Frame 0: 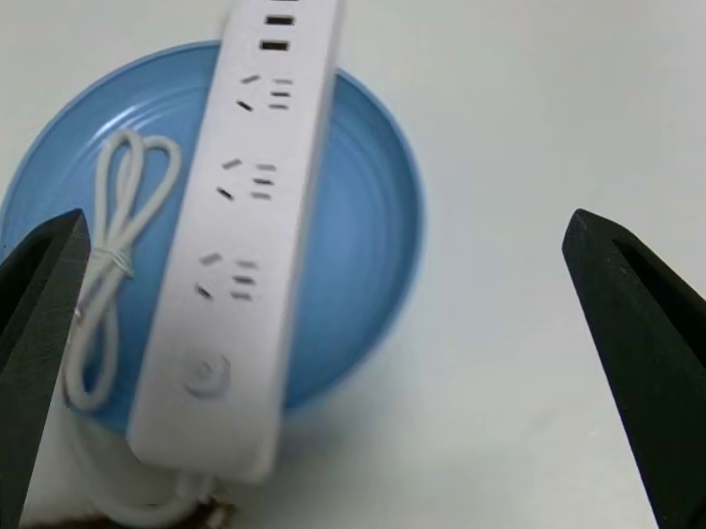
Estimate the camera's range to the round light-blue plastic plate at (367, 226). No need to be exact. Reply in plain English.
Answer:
Close to 31 cm.
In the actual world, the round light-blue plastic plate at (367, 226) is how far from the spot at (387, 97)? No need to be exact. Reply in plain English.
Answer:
It's about 8 cm.
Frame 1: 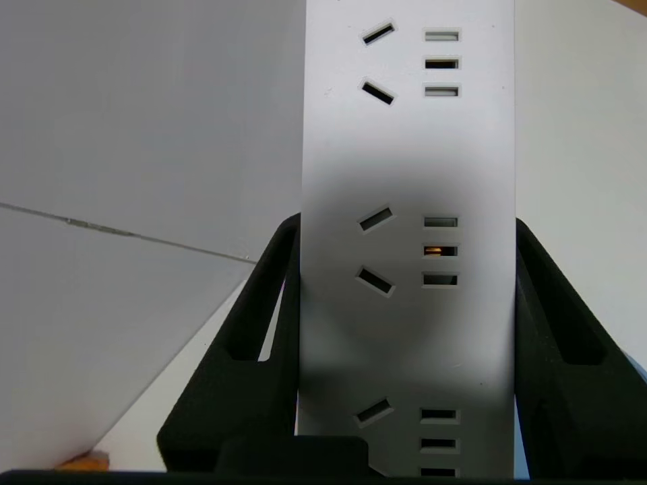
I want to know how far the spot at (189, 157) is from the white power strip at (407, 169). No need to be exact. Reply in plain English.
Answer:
I get 26 cm.
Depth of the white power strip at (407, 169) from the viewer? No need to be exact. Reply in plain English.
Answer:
It's about 11 cm away.
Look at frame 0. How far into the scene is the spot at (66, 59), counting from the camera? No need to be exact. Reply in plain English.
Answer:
That's 37 cm.
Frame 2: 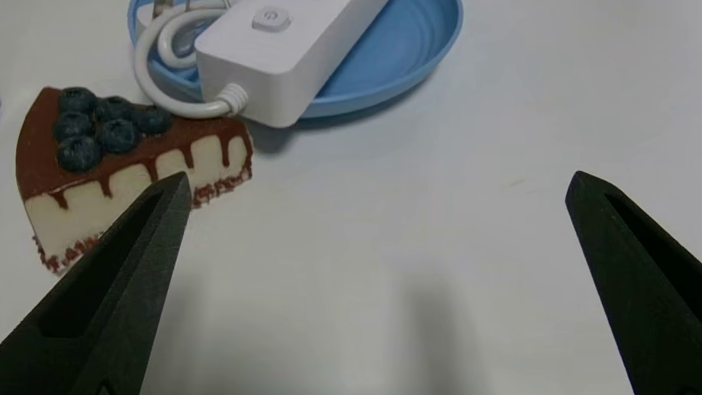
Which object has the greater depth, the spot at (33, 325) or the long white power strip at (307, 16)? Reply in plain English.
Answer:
That's the long white power strip at (307, 16).
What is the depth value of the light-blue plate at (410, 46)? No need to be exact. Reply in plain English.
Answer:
Estimated at 32 cm.
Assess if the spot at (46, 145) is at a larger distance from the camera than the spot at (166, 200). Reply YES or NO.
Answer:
YES
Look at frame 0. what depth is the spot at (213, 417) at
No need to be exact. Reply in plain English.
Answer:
About 22 cm from the camera.
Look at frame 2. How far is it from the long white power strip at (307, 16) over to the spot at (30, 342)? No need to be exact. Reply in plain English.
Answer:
roughly 19 cm
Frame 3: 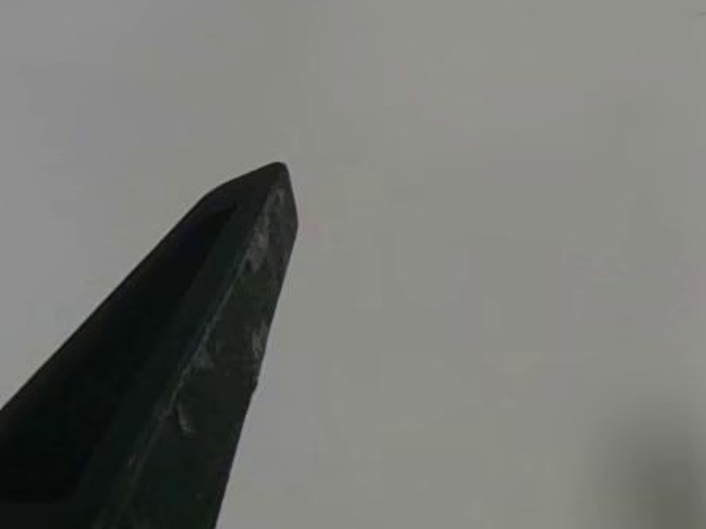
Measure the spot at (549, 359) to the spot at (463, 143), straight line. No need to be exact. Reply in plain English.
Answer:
It comes to 8 cm.
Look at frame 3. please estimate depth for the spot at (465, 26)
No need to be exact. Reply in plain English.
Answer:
The depth is 33 cm.
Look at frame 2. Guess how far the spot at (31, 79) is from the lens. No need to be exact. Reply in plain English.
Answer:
The camera is 29 cm from the spot at (31, 79).
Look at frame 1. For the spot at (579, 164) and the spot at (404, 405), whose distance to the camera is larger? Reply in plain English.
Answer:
I think the spot at (579, 164).
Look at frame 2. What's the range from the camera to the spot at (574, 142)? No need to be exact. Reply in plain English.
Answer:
Somewhere near 27 cm.
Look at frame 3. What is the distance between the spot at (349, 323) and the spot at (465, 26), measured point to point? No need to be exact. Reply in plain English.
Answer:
Straight line: 12 cm.
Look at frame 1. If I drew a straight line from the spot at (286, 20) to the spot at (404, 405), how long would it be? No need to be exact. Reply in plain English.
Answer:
Best guess: 28 cm.
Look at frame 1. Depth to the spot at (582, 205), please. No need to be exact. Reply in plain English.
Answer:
The spot at (582, 205) sits about 34 cm away.
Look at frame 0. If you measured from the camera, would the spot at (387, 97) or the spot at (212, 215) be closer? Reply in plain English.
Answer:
The spot at (212, 215).
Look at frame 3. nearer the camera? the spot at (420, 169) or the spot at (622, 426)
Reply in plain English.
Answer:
Should be the spot at (622, 426).
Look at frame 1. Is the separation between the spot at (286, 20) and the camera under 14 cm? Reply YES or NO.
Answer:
NO
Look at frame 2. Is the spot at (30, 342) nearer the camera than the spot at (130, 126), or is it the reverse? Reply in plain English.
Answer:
The spot at (30, 342) is closest.
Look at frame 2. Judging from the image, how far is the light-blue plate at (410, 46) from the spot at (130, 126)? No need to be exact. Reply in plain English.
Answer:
It's about 19 cm.
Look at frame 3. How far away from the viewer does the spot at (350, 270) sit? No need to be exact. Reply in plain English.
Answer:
I'd estimate 27 cm.
